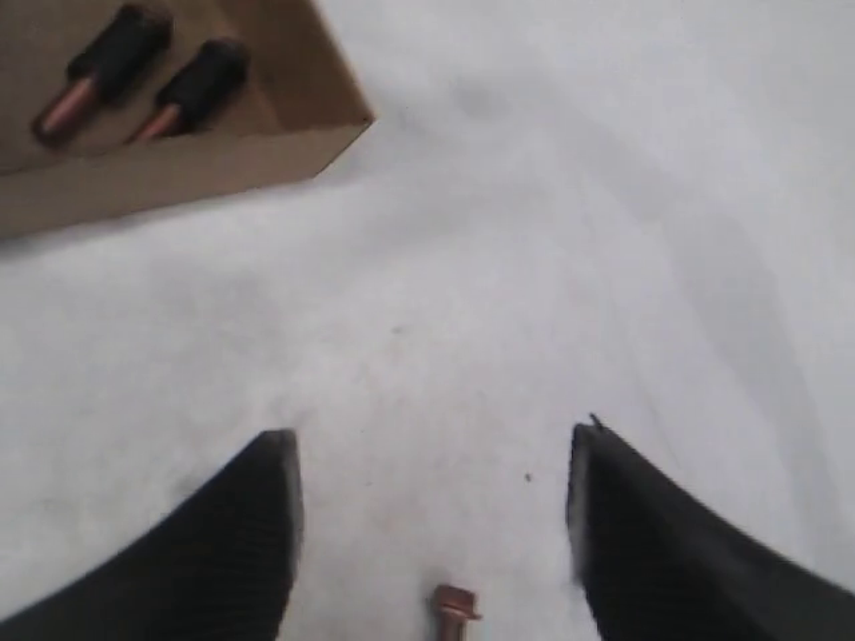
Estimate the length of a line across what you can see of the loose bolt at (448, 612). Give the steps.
Real size: about 1.7 cm
Opposite edges: (432, 612), (476, 612)
Size in pixels = 476 - 432 = 44 px
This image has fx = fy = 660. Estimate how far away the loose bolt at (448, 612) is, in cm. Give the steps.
Depth = focal length * real size / size in pixels = 660 * 1.7 / 44 = 25.5 cm
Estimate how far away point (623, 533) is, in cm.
8.1
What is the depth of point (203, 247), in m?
0.25
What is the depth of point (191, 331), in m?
0.24
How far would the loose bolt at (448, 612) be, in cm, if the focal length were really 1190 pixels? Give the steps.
Depth = focal length * real size / size in pixels = 1190 * 1.7 / 44 = 46.0 cm
